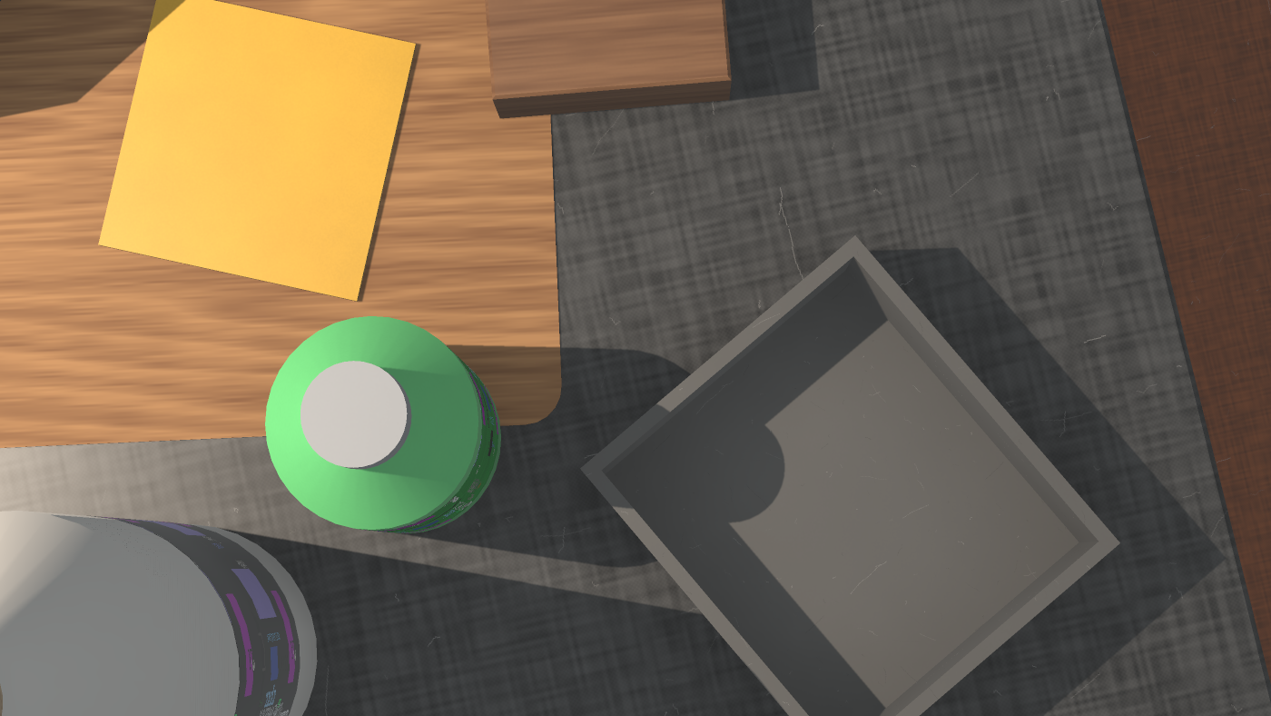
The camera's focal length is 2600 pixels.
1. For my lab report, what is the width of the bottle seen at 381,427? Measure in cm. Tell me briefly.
Best guess: 6.3 centimetres.
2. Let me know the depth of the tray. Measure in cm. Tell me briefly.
About 86.7 centimetres from the camera.
